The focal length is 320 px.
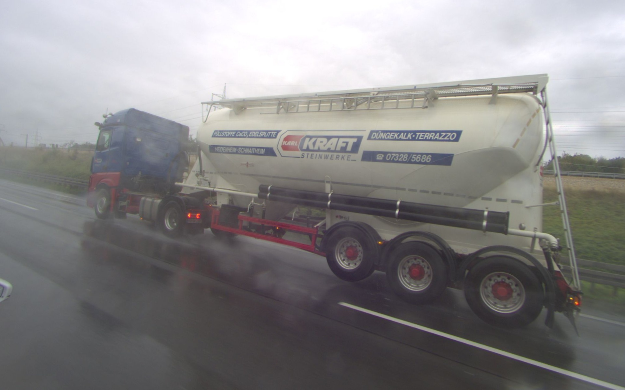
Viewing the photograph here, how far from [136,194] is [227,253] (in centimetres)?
451

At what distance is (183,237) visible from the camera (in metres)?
8.30

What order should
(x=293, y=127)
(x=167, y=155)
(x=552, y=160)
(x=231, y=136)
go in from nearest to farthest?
(x=552, y=160), (x=293, y=127), (x=231, y=136), (x=167, y=155)

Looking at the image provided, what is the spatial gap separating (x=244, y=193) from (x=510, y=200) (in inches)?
221

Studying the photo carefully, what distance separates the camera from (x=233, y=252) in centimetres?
777

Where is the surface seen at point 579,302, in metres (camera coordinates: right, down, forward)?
(3.52, 1.26, 4.25)

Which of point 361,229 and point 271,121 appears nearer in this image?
point 361,229

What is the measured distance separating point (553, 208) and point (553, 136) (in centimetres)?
109

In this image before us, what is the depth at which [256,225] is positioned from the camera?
757 centimetres

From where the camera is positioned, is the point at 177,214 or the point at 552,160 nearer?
the point at 552,160

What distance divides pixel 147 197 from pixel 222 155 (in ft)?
10.6

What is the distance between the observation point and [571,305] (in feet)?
14.8

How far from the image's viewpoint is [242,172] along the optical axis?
8.04 meters

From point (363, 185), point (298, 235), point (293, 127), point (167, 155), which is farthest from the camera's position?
point (167, 155)

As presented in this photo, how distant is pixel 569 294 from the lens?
14.9ft

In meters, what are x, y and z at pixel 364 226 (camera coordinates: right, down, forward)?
(1.02, 0.45, 6.49)

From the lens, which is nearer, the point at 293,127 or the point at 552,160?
the point at 552,160

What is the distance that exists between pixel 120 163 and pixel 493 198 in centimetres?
1063

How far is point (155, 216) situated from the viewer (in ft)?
33.7

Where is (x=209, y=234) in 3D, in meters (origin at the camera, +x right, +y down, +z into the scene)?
(-2.69, 0.77, 8.31)

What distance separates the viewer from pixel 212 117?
28.3 feet

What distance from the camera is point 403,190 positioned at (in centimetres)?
588

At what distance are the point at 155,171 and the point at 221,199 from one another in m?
2.69
